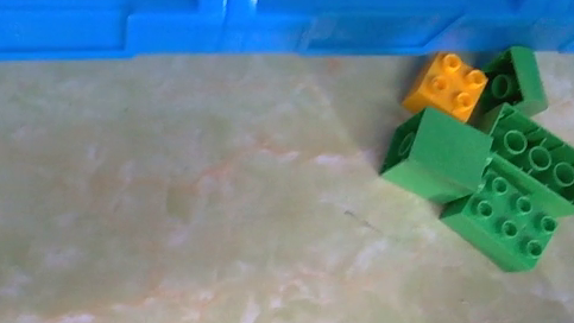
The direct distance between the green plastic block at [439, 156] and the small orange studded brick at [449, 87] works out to 48 mm.
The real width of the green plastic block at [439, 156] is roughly 51 mm.
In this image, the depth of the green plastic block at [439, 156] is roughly 228 mm.
